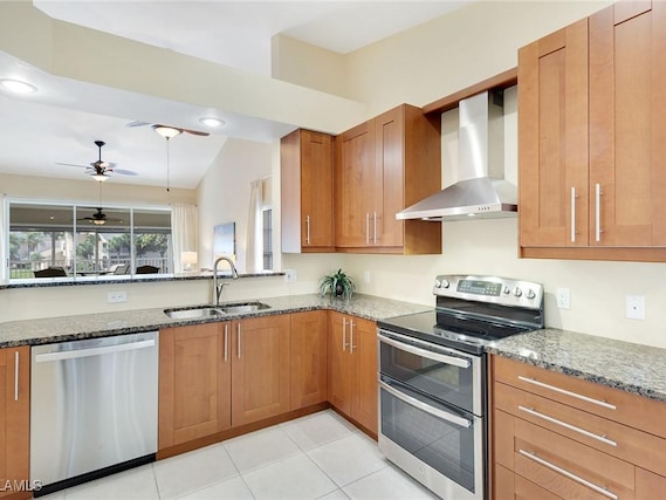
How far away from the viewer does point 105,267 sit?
303 inches

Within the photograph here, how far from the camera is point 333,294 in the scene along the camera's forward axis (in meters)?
3.34

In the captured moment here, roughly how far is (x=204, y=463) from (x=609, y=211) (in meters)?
2.65

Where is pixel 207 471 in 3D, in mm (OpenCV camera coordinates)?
(-777, 1373, 2260)

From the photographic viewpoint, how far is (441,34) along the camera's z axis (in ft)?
8.91

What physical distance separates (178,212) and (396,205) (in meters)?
7.13

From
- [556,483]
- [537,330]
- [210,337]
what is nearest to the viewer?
[556,483]

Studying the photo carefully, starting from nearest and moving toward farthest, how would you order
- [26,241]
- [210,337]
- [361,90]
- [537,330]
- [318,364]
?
[537,330]
[210,337]
[318,364]
[361,90]
[26,241]

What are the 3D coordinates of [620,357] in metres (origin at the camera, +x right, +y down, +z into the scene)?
(1.24, 0.46, 1.56)

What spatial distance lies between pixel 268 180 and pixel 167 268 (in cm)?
487

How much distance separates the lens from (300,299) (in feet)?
10.6

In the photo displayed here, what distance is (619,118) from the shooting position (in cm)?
151

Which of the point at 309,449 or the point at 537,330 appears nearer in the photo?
the point at 537,330

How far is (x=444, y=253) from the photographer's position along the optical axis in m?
2.73

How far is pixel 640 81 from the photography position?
1.45 meters

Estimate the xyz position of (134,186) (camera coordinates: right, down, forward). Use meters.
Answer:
(-4.35, -1.38, 7.98)

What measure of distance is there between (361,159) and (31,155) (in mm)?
6029

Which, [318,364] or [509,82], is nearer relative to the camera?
[509,82]

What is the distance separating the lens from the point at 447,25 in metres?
2.67

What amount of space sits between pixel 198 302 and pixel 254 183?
2883 millimetres

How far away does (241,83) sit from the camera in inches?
107

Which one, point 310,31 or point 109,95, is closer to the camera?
point 109,95

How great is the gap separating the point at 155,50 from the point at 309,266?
81.6 inches
